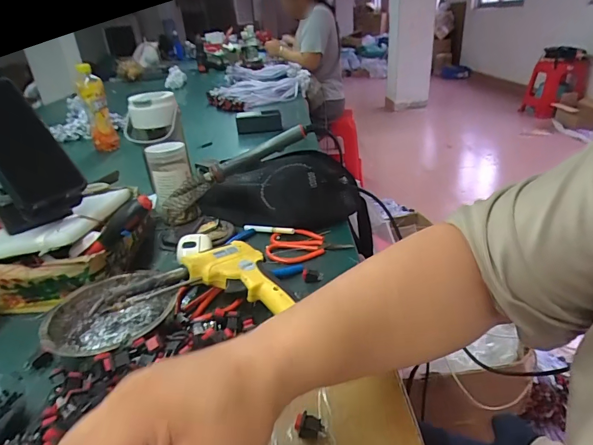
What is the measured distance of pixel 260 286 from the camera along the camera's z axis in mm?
411

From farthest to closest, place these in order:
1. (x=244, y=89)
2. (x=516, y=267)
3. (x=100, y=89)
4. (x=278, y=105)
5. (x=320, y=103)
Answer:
1. (x=320, y=103)
2. (x=244, y=89)
3. (x=278, y=105)
4. (x=100, y=89)
5. (x=516, y=267)

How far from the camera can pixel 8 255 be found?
1.378 feet

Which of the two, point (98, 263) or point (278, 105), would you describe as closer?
point (98, 263)

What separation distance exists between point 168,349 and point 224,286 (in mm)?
105

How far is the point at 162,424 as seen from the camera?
0.177 meters

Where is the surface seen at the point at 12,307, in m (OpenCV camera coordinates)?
(-0.329, 0.098, 0.447)

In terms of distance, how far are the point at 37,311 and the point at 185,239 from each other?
0.606 ft

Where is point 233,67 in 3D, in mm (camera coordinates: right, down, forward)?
(-311, -763, 1903)

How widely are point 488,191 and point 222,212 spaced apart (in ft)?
8.260

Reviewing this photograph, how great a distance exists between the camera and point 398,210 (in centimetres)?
197.2

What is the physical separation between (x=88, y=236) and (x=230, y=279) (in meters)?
0.172

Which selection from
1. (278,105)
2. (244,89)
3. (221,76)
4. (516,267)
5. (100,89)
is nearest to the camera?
(516,267)

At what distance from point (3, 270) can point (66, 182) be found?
116 millimetres

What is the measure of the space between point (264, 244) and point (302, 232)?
58 mm

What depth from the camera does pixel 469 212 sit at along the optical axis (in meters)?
0.319

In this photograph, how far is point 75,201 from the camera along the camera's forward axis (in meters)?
0.468

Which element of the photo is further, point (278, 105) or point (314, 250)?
point (278, 105)

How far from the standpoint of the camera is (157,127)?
65.8cm

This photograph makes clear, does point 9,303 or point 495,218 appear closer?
point 495,218

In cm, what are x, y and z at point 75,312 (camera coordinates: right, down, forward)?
(-23.7, 9.7, 41.3)

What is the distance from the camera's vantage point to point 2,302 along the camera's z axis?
1.450 ft

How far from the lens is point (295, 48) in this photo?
1.995m
